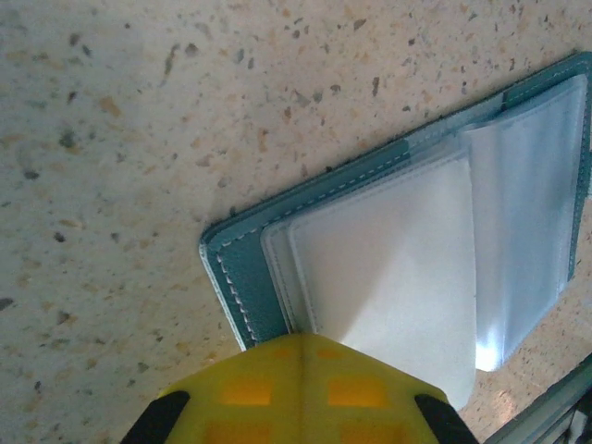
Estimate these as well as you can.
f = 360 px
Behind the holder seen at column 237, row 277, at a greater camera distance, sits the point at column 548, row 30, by 4.1 cm.
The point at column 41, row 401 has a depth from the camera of 6.6 cm.
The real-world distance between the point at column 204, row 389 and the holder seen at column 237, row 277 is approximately 2.3 cm.
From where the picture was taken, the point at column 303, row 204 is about 8.2 cm away.
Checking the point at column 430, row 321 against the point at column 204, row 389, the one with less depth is the point at column 204, row 389.
